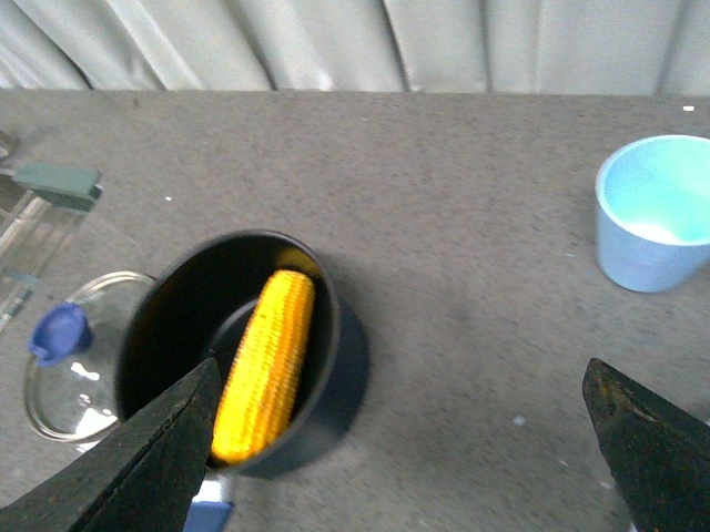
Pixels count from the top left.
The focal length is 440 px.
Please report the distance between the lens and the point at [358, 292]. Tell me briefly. Roughly 37.4 cm from the viewpoint.
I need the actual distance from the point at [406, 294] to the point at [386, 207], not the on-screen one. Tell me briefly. Best guess: 9.2 cm.
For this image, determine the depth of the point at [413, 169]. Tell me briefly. About 41.9 cm.
